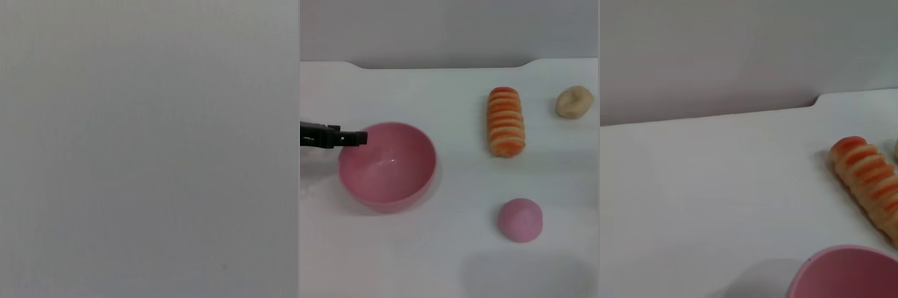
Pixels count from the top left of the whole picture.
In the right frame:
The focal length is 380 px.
<question>Is the bread at <882, 182> more distant from the camera than 100 cm? Return a boolean.</question>
<answer>false</answer>
<question>distance camera pixel <609, 165>
Reply in plain English.</question>
<answer>The distance from the camera to pixel <609, 165> comes out to 32.1 cm.</answer>
<question>Judging from the image, how far is the bread at <882, 182> from pixel <609, 165>? Reply in plain English.</question>
<answer>The estimated distance from pixel <609, 165> to the bread at <882, 182> is 26.9 cm.</answer>
<question>Can you tell how far pixel <712, 131> is from the camera? Reply in plain English.</question>
<answer>From the lens, pixel <712, 131> is about 41.3 cm away.</answer>
<question>distance camera pixel <745, 185>
Reply in plain English.</question>
<answer>The depth at pixel <745, 185> is 37.1 cm.</answer>
<question>Who's closer to the camera, pixel <741, 17> or pixel <895, 118>? Reply in plain English.</question>
<answer>For pixel <741, 17> versus pixel <895, 118>, closer to the camera is pixel <741, 17>.</answer>
<question>Is pixel <764, 133> further away from the camera than pixel <844, 59>? Return a boolean.</question>
<answer>false</answer>
